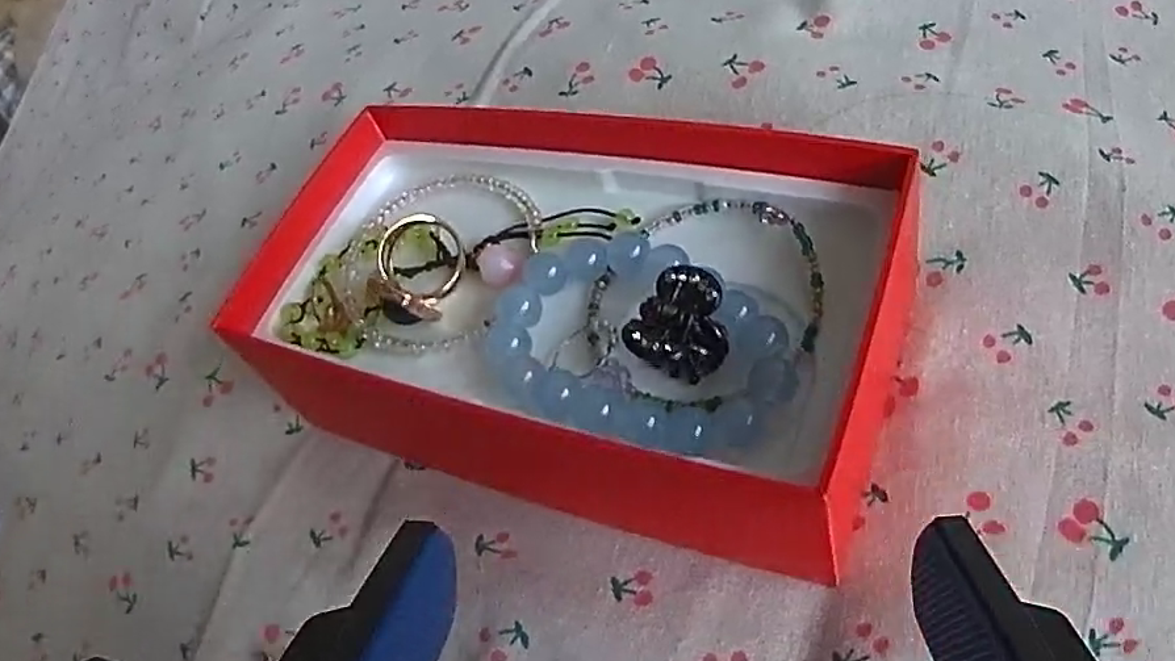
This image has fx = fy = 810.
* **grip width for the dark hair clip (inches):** 0.8
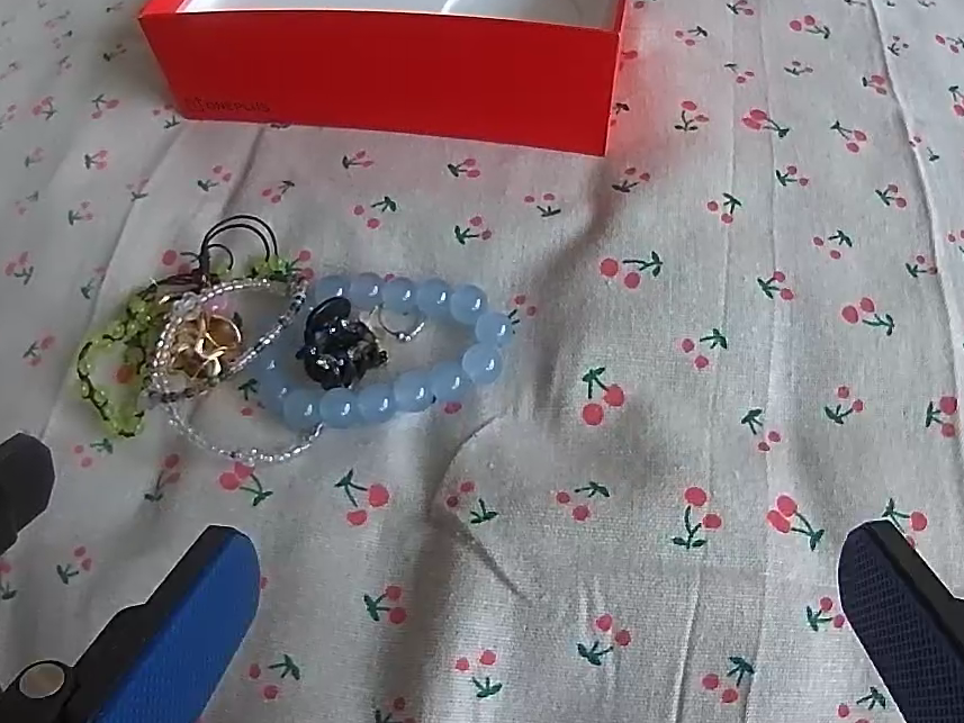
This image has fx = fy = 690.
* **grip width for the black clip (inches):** 0.9
